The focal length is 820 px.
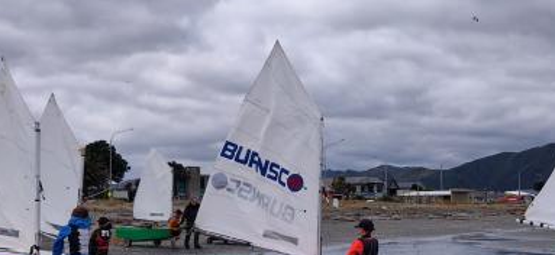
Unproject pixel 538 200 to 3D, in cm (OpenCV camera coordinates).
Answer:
(503, 141, 1530)

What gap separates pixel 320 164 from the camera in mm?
13227

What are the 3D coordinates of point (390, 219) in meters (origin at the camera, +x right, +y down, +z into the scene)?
(9.24, 7.55, 66.35)

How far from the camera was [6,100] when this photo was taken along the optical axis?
51.7 feet

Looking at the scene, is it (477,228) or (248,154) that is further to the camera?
(477,228)

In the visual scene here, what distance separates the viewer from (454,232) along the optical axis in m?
50.1

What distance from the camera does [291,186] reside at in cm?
1335

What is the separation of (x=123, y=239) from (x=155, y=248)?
6.36 feet

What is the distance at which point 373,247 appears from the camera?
12.4 m

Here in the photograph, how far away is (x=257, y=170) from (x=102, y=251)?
706 cm

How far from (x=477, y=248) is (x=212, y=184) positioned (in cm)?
2387

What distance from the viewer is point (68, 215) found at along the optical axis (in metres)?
19.3

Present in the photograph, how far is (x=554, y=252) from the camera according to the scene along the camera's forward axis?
33.4m

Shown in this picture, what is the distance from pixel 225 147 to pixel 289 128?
3.54 ft

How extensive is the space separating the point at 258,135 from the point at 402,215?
62.7 metres

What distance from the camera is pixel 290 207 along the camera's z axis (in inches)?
525

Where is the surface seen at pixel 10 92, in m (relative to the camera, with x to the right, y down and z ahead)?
(-4.79, -0.63, 15.73)

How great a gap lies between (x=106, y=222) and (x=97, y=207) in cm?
5250

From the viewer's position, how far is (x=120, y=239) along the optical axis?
35.4 meters
